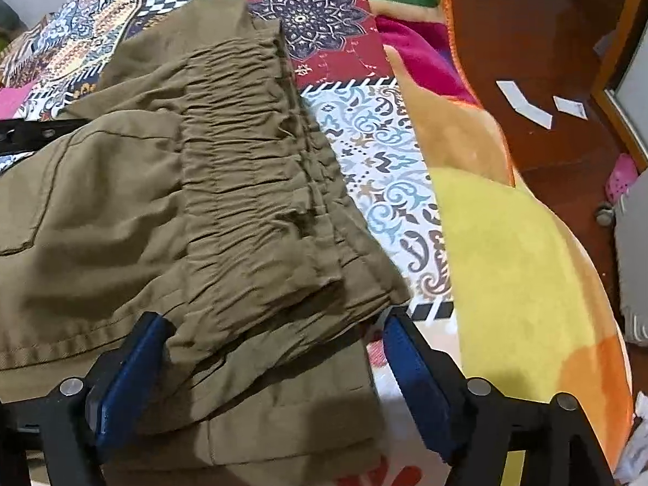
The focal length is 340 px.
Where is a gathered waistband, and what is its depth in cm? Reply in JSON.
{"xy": [252, 134], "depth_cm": 14.7}
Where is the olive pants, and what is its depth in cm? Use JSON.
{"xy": [154, 221], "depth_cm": 13.2}
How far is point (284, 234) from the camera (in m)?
0.121
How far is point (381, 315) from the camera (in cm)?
11.5
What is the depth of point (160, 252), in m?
0.130
